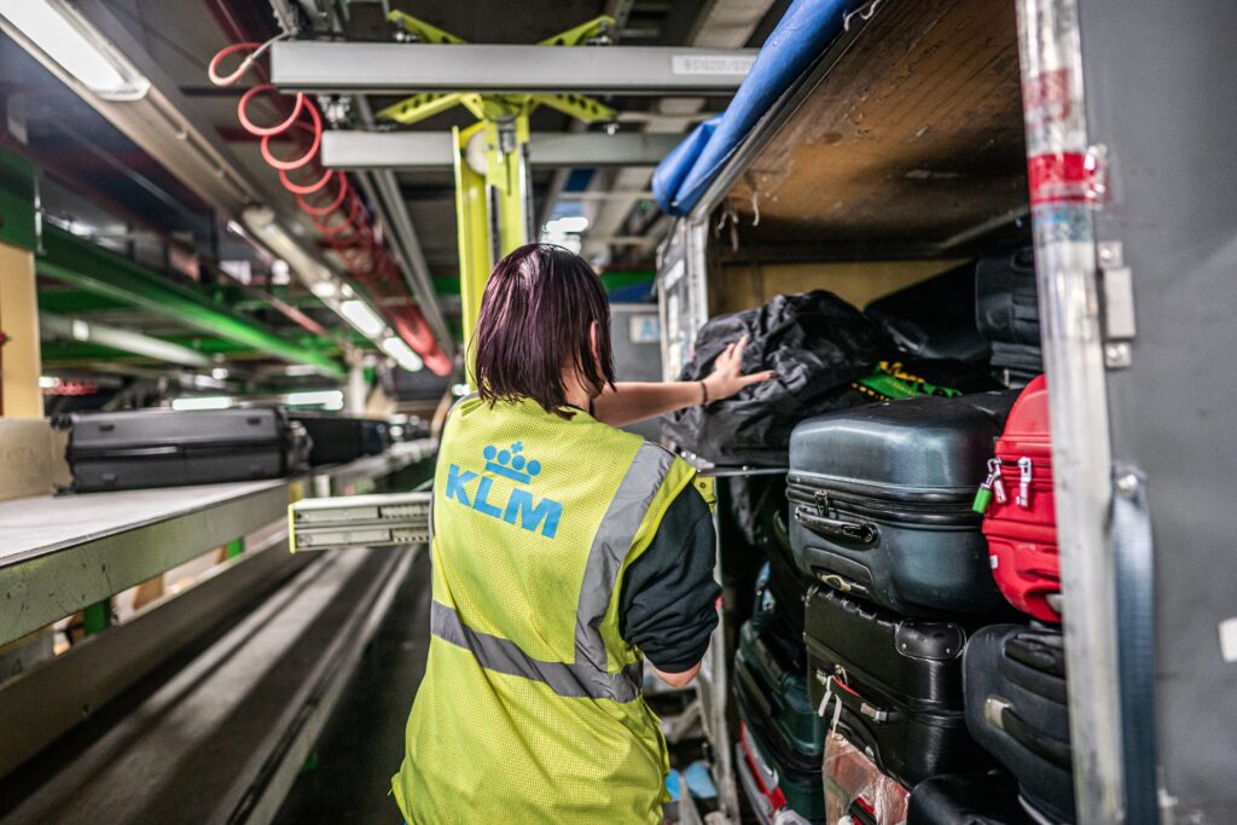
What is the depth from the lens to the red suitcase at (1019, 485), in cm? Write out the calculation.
Opposite edges: (1036, 376), (1053, 624)
True size across the line of sight ≈ 40.1 cm
Apparent size = √((1053 - 1036)² + (624 - 376)²) = 249 px
Focal length ≈ 670 px
Depth = focal length × true size / apparent size = 670 × 40.1 / 249 = 107.9 cm
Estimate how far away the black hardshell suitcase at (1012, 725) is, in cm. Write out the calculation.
Opposite edges: (1034, 627), (1048, 824)
True size across the line of sight ≈ 31.9 cm
Apparent size = √((1048 - 1034)² + (824 - 627)²) = 197 px
Depth = focal length × true size / apparent size = 670 × 31.9 / 197 = 108.5 cm
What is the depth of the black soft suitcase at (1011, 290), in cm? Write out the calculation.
Opposite edges: (1027, 246), (1034, 347)
True size across the line of sight ≈ 24.7 cm
Apparent size = √((1034 - 1027)² + (347 - 246)²) = 101 px
Depth = focal length × true size / apparent size = 670 × 24.7 / 101 = 163.9 cm
